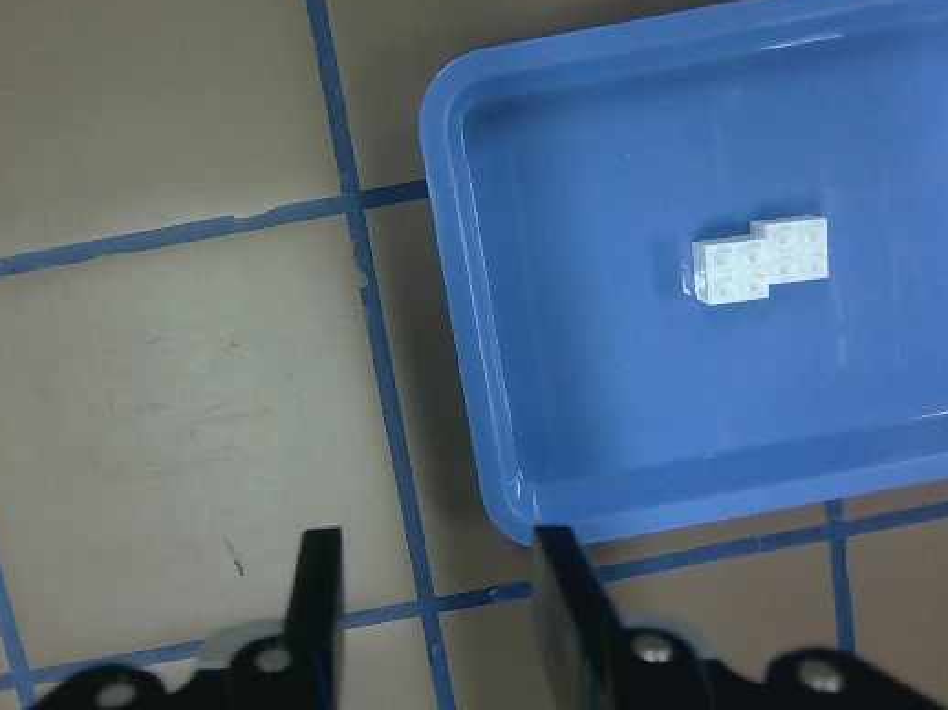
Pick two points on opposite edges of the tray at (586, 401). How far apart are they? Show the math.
Physical size ≈ 26.6 cm
Edge pixels: (678, 13), (765, 510)
Size in the image = √((765 - 678)² + (510 - 13)²) = 505 px
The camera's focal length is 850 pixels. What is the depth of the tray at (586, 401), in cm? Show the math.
Depth = focal length × physical size / size in the image = 850 × 26.6 / 505 = 44.8 cm
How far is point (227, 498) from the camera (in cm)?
48.0
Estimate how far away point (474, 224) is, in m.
0.453
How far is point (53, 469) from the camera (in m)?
0.476
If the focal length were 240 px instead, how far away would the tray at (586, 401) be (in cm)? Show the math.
Depth = focal length × physical size / size in the image = 240 × 26.6 / 505 = 12.6 cm
